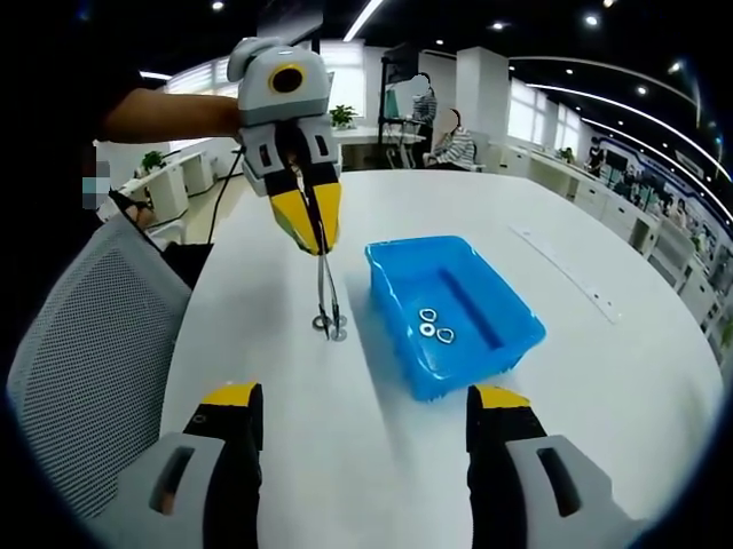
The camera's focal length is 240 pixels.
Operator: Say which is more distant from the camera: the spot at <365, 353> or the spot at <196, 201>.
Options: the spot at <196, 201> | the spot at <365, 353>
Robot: the spot at <196, 201>
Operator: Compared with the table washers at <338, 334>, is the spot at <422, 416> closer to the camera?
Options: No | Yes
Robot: Yes
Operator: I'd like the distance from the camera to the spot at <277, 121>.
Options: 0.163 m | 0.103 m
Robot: 0.163 m
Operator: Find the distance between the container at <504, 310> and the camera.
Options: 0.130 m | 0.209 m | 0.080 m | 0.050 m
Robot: 0.209 m
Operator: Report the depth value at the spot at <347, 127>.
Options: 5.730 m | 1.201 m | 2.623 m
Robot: 2.623 m
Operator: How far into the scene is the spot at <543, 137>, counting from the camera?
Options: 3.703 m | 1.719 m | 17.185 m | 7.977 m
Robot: 3.703 m
